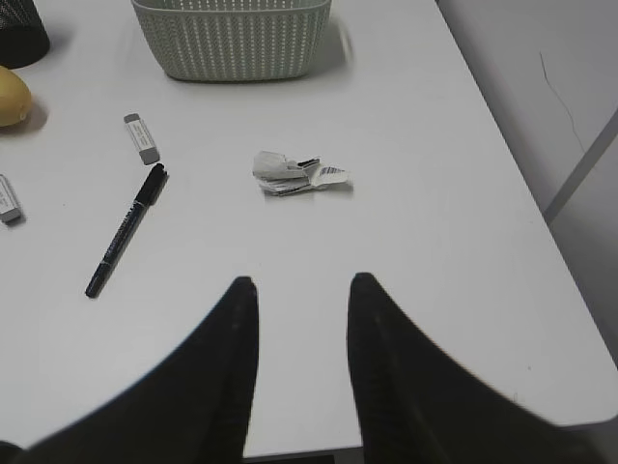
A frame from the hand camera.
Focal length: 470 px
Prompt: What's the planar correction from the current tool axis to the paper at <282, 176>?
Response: Left: 0.6 inches, down: 2.7 inches.

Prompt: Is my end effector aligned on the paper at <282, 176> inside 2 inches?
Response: No.

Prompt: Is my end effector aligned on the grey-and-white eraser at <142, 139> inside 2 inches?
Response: No.

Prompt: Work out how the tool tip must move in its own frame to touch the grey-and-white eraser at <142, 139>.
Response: Left: 5.7 inches, down: 1.8 inches, forward: 13.1 inches.

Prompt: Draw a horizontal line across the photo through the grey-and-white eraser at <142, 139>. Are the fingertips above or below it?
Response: Below.

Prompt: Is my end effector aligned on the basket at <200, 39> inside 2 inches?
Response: No.

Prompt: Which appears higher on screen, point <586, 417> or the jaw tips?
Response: The jaw tips.

